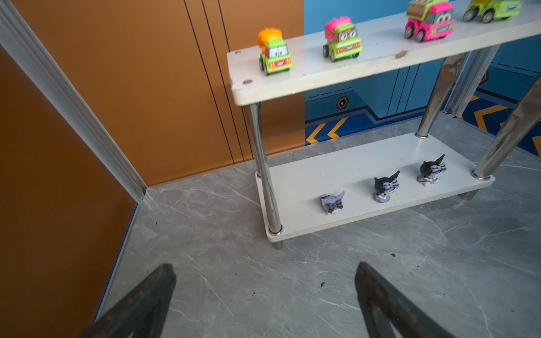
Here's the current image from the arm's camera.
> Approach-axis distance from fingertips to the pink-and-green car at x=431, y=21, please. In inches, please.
Approximately 7.1 in.
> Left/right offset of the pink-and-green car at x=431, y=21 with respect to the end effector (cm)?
18.2 cm right, more or less.
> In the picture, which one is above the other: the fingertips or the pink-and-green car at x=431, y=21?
In the picture, the pink-and-green car at x=431, y=21 is above the fingertips.
